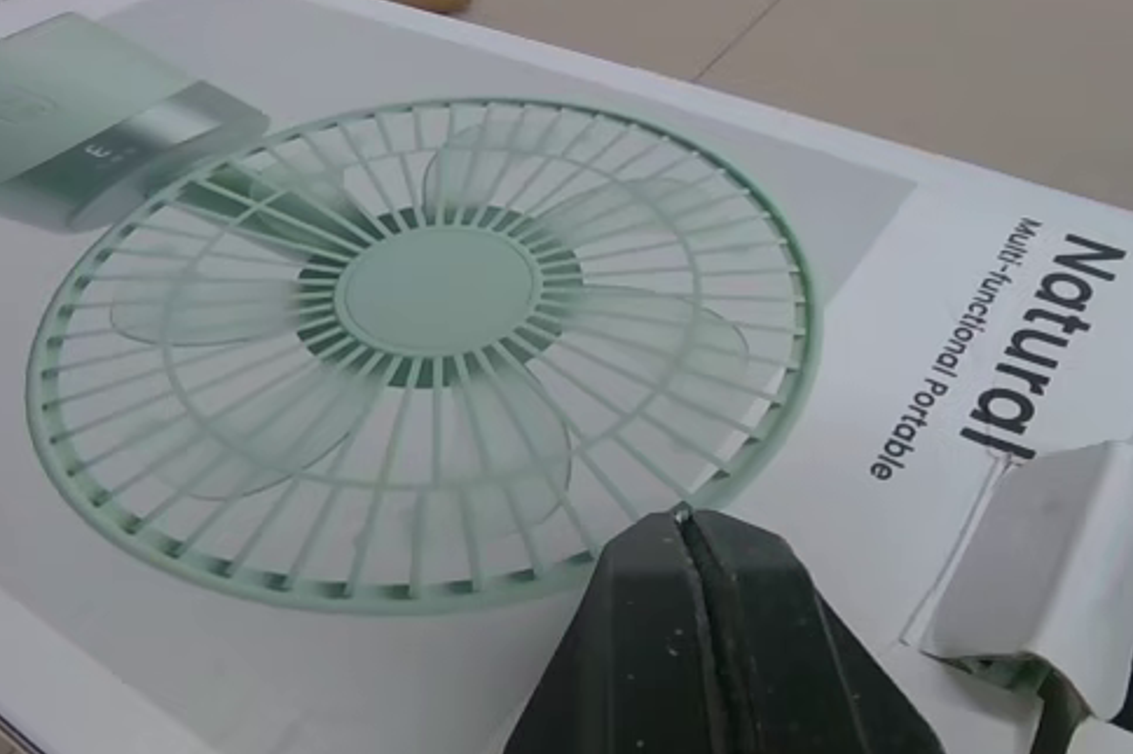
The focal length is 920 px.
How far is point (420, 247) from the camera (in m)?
0.146
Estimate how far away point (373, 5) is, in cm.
20.4
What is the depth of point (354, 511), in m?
0.112
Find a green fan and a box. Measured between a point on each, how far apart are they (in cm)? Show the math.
Green fan: at (406, 352), depth ≈ 13.1 cm
Box: at (321, 305), depth ≈ 13.8 cm
Difference in the image plane ≈ 1.7 cm
Depth difference = 13.8 - 13.1 = 0.7 cm
Total distance = √(difference in the image plane² + depth difference²) = √(1.7² + 0.7²) = 1.8 cm
